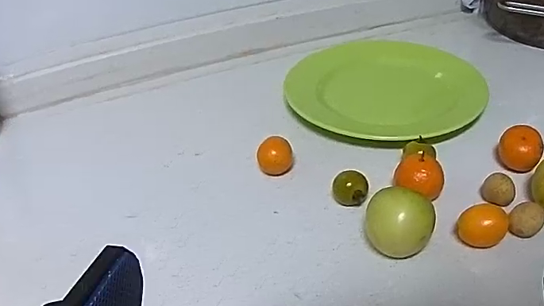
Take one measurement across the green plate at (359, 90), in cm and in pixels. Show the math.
Real size ≈ 21.9 cm
Opposite edges: (283, 91), (488, 91)
Size in pixels = 488 - 283 = 205 px
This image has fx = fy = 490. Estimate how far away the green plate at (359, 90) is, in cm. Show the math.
Depth = focal length × real size / size in pixels = 490 × 21.9 / 205 = 52.3 cm
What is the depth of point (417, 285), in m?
0.315
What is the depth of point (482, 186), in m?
0.387
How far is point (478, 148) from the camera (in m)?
0.454
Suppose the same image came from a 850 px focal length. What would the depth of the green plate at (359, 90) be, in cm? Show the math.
Depth = focal length × real size / size in pixels = 850 × 21.9 / 205 = 90.8 cm
